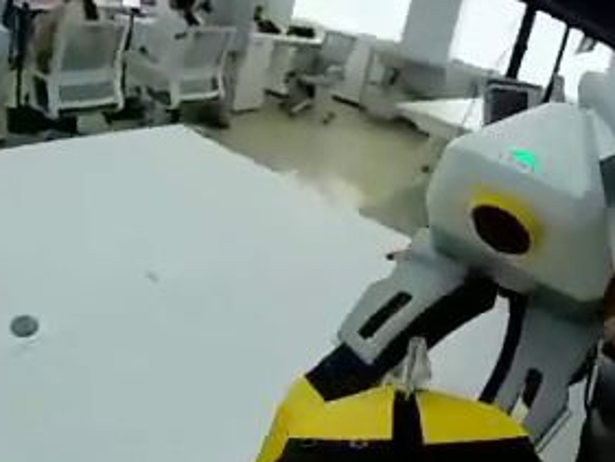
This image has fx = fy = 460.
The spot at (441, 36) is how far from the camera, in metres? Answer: 4.635 metres
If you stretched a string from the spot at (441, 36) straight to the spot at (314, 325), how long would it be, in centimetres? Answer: 481.6 centimetres
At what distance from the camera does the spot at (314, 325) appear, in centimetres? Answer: 63.4 centimetres
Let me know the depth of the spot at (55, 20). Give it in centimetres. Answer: 218.3 centimetres
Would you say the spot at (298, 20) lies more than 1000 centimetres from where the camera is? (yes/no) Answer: No
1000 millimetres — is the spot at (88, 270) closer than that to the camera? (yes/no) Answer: Yes
